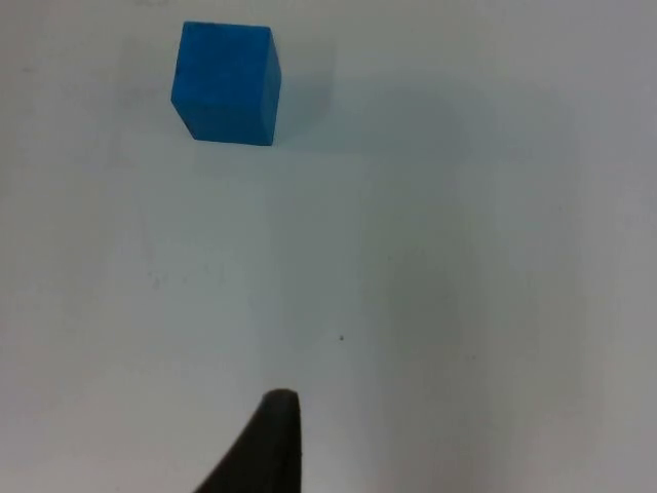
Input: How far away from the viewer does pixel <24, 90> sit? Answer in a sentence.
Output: Pixel <24, 90> is at a depth of 0.406 meters.
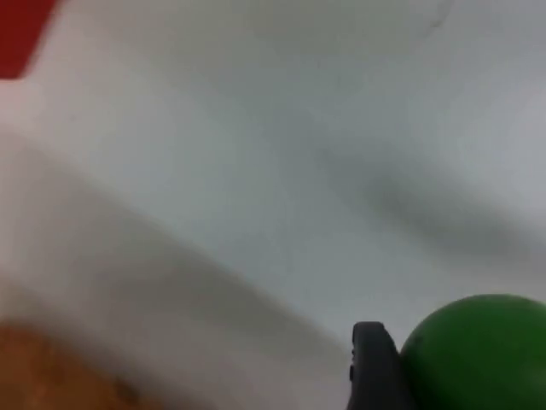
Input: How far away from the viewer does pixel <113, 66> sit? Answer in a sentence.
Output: Pixel <113, 66> is at a depth of 0.164 meters.
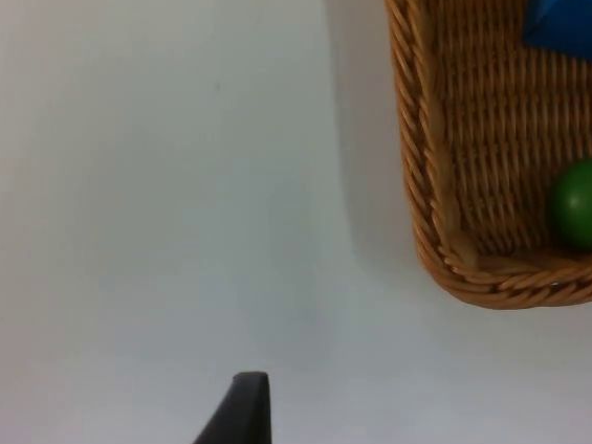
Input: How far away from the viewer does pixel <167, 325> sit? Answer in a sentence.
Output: Pixel <167, 325> is at a depth of 0.323 meters.
